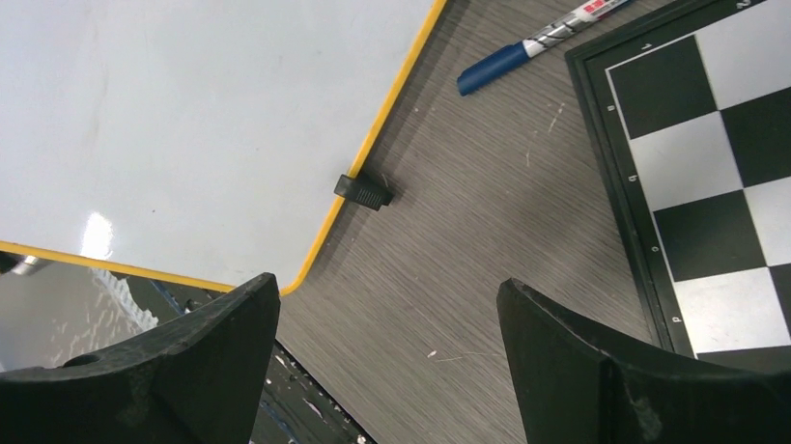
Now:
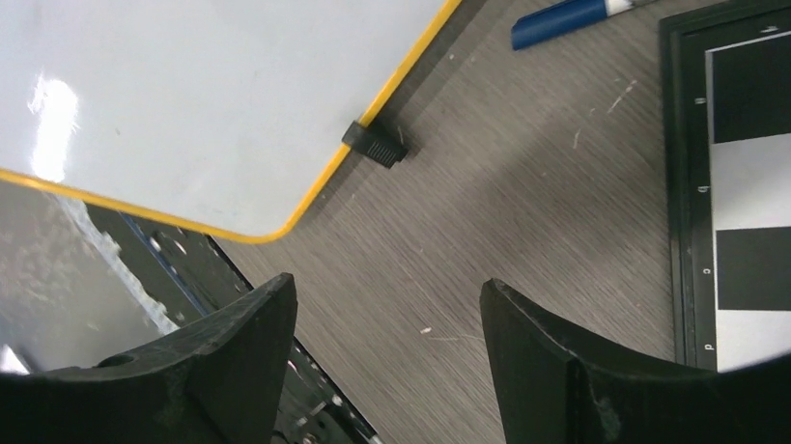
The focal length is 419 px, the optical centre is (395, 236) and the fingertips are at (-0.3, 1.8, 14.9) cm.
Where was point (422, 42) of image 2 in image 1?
[389, 100]
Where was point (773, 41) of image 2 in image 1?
[653, 54]
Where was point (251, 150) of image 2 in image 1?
[260, 208]
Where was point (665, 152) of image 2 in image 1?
[596, 151]
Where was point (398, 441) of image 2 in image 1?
out of view
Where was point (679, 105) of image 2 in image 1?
[595, 113]
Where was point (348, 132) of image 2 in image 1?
[338, 184]
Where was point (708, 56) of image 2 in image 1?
[607, 73]
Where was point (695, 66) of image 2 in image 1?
[600, 81]
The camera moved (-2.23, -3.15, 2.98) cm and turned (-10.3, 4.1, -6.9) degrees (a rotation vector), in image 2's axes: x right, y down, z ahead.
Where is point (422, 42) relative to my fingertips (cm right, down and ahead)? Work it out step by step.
Match in image 1: (389, 100)
Lens distortion: small
Without the rotation = (389, 100) rotated by (10.3, -4.1, 6.9) degrees = (380, 9)
Parallax in x = 380 - 422 = -42 px
Pixels from centre = 380 - 395 = -15 px
Depth = (focal length * move right - pixels from centre * move ahead) / parallax = (419 * (-2.23) - (-15) * 2.98) / (-42) = (-934.37 - (-44.7)) / (-42) = -889.67 / (-42) = 21.2 cm
Right of the camera = (x - centre x) * depth / focal length = (422 - 395) * 21.2 / 419 = 1.4 cm
Down from the camera = (y - centre y) * depth / focal length = (42 - 236) * 21.2 / 419 = -9.8 cm
From the fingertips = (right, down, depth) - fingertips = (1.4, -9.8, 21.2) - (-0.3, 1.8, 14.9) = (1.7, -11.6, 6.3) cm
If I closed now, would that point be between the fingertips? no
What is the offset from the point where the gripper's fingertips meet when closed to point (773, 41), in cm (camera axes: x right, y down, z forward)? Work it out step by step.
Match in image 1: (653, 54)
Lens distortion: small
Without the rotation = (653, 54) rotated by (10.3, -4.1, 6.9) degrees = (660, 1)
Parallax in x = 660 - 773 = -113 px
Pixels from centre = 660 - 395 = 265 px
Depth = (focal length * move right - pixels from centre * move ahead) / parallax = (419 * (-2.23) - 265 * 2.98) / (-113) = (-934.37 - 789.7) / (-113) = -1724.07 / (-113) = 15.3 cm
Right of the camera ~ 13.9 cm
Down from the camera ~ -7.2 cm
From the fingertips = (right, down, depth) - fingertips = (13.9, -7.2, 15.3) - (-0.3, 1.8, 14.9) = (14.2, -9.0, 0.4) cm
If I closed now, would that point be between the fingertips? no
